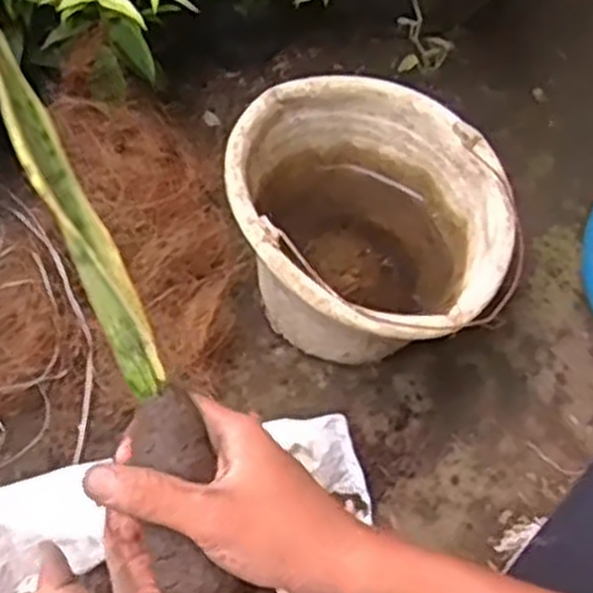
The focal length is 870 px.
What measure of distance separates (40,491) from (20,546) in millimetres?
43

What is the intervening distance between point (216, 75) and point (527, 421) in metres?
0.51

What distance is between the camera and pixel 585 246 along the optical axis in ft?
2.81

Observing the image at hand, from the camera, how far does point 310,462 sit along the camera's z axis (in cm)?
71.4

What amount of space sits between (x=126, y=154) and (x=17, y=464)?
28.2cm

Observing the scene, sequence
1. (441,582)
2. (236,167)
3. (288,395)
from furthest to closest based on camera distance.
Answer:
1. (288,395)
2. (236,167)
3. (441,582)

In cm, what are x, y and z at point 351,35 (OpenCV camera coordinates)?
(6.3, -30.5, 99.5)

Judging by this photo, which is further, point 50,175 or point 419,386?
point 419,386

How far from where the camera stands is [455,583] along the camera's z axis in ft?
1.31

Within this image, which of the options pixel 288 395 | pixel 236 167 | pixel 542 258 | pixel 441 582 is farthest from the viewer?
pixel 542 258

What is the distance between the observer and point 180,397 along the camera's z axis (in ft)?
1.44

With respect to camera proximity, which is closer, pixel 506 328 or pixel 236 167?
pixel 236 167

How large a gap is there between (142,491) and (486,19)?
0.90m

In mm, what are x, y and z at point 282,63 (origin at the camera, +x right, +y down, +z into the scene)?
(-17, -266, 978)

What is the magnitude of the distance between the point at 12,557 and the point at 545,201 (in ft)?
2.03

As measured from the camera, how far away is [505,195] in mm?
697

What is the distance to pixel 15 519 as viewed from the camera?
0.67 meters

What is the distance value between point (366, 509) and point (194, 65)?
1.728 feet

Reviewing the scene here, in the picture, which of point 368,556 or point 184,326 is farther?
point 184,326

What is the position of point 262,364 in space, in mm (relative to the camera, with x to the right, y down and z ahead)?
(-32, 61, 806)

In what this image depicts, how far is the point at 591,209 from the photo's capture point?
0.89 m

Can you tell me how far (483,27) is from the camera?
112.1 cm

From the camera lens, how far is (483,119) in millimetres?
979
